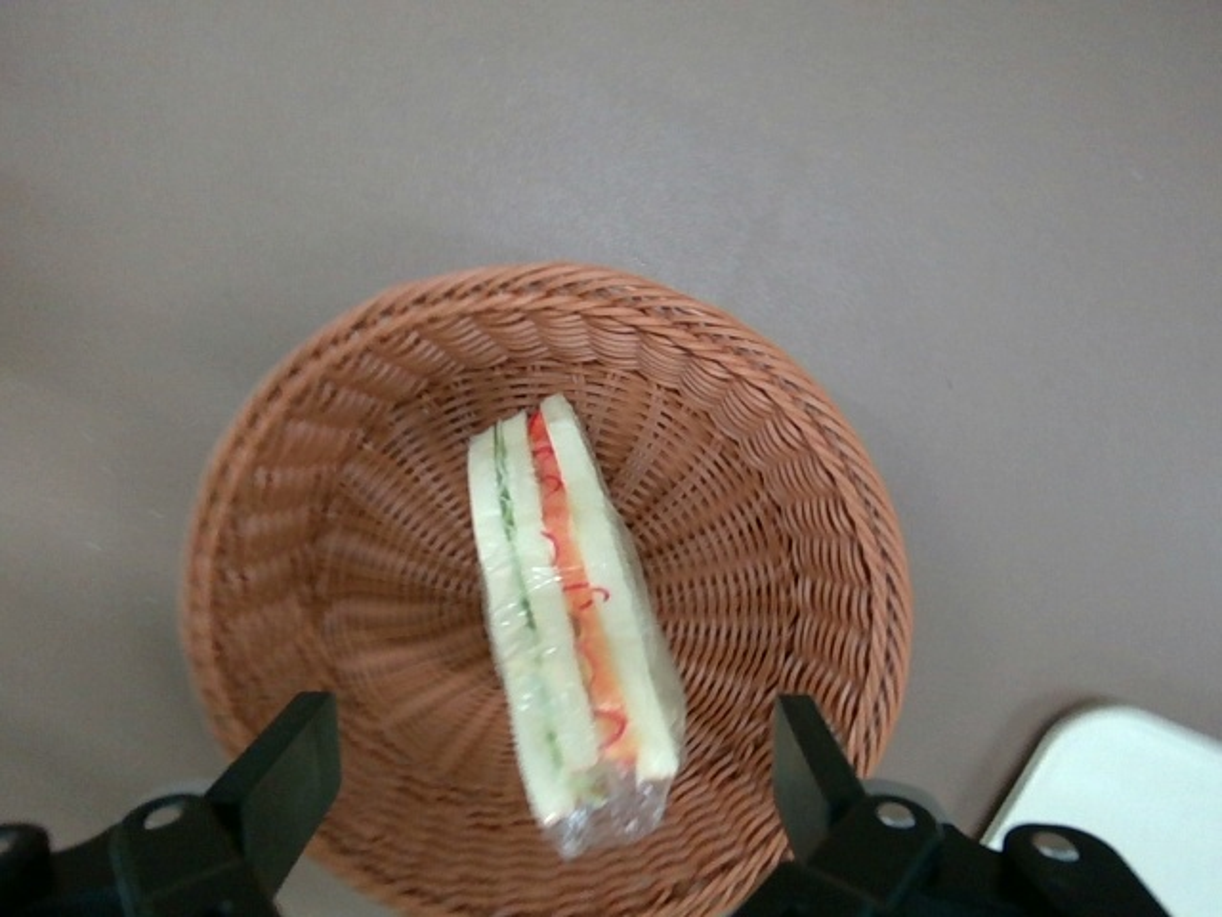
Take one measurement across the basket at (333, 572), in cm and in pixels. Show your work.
Physical span ≈ 28.6 cm
Edge pixels: (184, 589), (907, 589)
Apparent span = 907 − 184 = 723 px
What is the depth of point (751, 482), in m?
0.325
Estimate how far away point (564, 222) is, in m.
0.316
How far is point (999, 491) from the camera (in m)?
0.336
